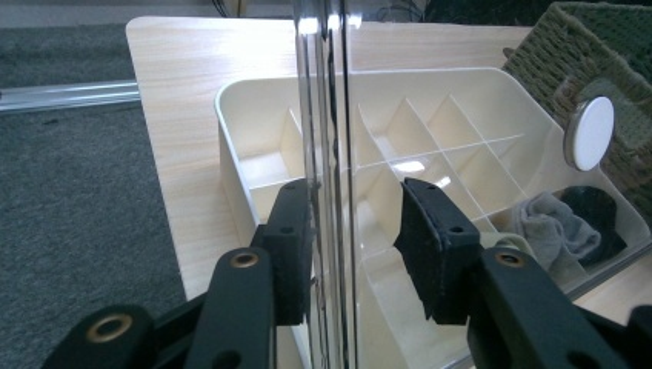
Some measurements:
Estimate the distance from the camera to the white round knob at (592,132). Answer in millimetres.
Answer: About 223 mm
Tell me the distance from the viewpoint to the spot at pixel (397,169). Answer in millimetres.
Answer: About 270 mm
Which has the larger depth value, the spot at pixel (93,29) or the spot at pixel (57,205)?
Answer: The spot at pixel (93,29)
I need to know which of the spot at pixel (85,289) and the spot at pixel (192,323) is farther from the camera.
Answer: The spot at pixel (85,289)
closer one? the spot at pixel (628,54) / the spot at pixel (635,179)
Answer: The spot at pixel (635,179)
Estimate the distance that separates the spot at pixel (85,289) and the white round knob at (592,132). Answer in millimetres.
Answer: About 924 mm
